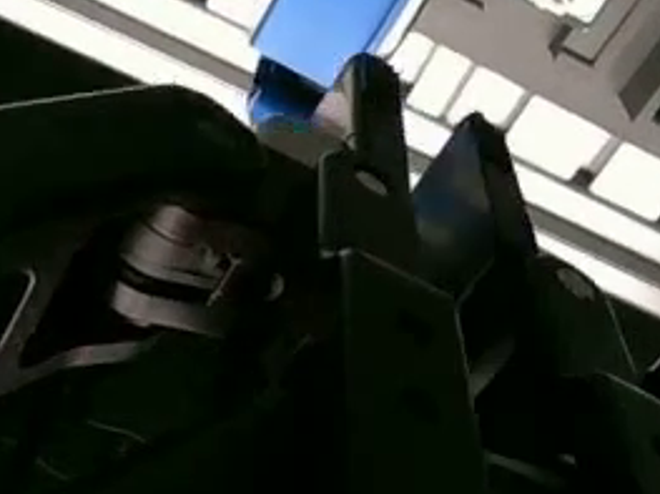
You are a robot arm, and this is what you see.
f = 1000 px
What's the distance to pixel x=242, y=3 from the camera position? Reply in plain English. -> The estimated depth of pixel x=242, y=3 from the camera is 35 cm.
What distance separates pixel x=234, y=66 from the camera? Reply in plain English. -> Relative to the camera, pixel x=234, y=66 sits at a depth of 36 cm.
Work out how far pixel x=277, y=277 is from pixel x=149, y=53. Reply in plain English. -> The real-world distance between pixel x=277, y=277 and pixel x=149, y=53 is approximately 26 cm.
